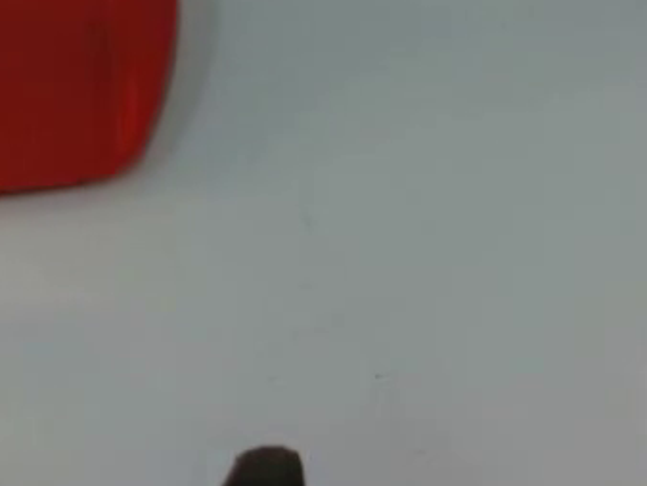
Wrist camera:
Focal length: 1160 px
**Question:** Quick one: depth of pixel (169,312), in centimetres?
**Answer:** Approx. 50.4 centimetres.

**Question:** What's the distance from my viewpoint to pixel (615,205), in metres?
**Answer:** Approx. 0.534 metres.

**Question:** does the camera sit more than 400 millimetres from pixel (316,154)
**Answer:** Yes.

